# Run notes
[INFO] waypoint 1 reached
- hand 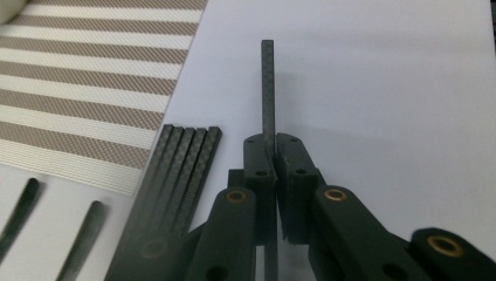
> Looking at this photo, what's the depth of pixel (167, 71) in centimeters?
15.7 cm.
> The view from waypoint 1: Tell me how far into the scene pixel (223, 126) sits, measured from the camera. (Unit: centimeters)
13.6 cm.
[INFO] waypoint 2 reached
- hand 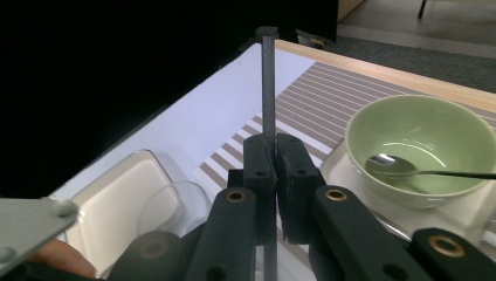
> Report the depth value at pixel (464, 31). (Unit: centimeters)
139.0 cm.
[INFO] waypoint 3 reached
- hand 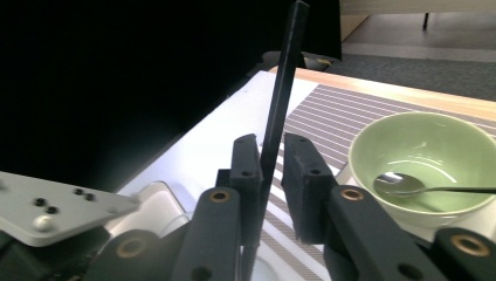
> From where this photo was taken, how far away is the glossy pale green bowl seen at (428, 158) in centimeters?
27.6 cm.
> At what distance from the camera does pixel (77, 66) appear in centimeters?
86.3 cm.
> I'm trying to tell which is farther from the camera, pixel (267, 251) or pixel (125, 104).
Pixel (125, 104).
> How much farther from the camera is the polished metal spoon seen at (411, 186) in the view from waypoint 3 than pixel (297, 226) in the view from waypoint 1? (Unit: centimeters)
18.0 cm.
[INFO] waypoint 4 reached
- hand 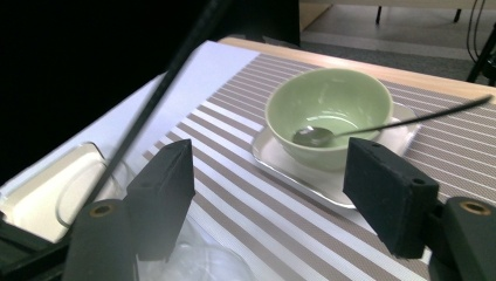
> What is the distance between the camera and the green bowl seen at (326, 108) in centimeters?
30.4 cm.
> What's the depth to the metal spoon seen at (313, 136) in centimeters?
27.4 cm.
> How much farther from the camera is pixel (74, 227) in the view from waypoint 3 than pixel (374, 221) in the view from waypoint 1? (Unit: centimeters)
6.0 cm.
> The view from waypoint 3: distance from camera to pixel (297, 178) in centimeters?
8.6 cm.
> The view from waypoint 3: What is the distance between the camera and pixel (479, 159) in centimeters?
23.1 cm.
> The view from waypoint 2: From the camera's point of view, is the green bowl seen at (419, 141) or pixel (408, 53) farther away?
Pixel (408, 53).
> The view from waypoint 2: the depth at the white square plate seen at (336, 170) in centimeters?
30.8 cm.
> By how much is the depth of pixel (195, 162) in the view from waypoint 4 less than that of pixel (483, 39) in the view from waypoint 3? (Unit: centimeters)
100.2 cm.
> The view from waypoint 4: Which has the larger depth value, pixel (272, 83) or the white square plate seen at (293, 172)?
Pixel (272, 83).
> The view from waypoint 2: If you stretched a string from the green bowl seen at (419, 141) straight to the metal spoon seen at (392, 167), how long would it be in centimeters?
4.6 cm.
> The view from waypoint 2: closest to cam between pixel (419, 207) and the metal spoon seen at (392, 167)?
Pixel (419, 207).
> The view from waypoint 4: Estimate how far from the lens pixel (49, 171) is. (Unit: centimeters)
38.1 cm.
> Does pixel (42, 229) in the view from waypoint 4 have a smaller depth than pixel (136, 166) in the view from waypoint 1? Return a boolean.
False
